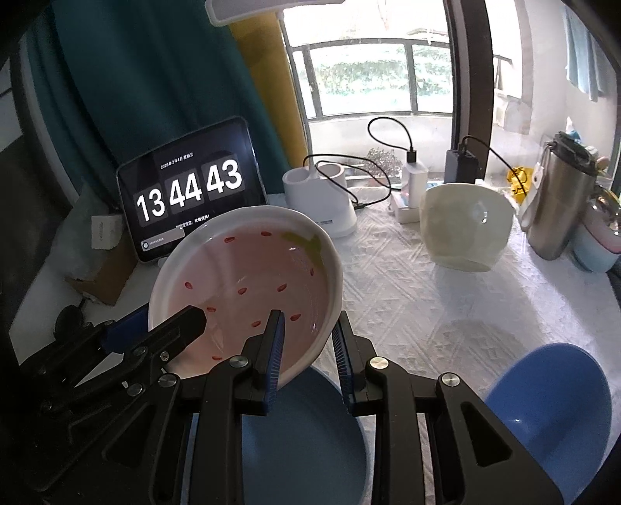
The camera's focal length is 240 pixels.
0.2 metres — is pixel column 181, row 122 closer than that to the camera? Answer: no
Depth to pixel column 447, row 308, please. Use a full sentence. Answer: As far as I can tell, pixel column 447, row 308 is 0.218 metres from the camera.
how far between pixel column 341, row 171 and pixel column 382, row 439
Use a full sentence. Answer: The distance separating pixel column 341, row 171 and pixel column 382, row 439 is roughly 0.320 metres.
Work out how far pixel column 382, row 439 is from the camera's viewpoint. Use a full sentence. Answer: In this image, the depth of pixel column 382, row 439 is roughly 0.046 metres.
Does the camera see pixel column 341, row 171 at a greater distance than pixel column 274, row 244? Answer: yes
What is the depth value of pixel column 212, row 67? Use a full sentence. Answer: Pixel column 212, row 67 has a depth from the camera of 0.234 metres.
